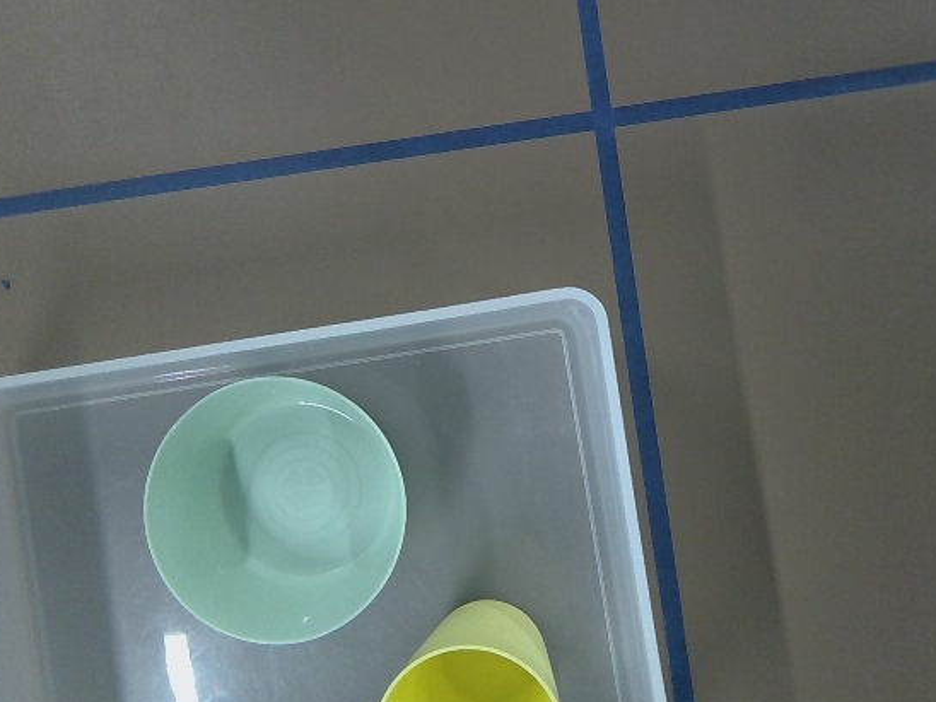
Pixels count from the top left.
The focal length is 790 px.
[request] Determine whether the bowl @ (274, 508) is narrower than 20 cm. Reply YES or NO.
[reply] YES
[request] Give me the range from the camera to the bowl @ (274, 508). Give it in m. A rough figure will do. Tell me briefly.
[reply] The z-distance from the camera to the bowl @ (274, 508) is 0.40 m.
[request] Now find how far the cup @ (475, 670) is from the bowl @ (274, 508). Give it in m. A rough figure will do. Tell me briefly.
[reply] Straight-line distance, the bowl @ (274, 508) to the cup @ (475, 670): 0.13 m.
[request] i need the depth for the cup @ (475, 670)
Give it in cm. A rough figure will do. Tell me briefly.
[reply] The cup @ (475, 670) is at a depth of 38 cm.
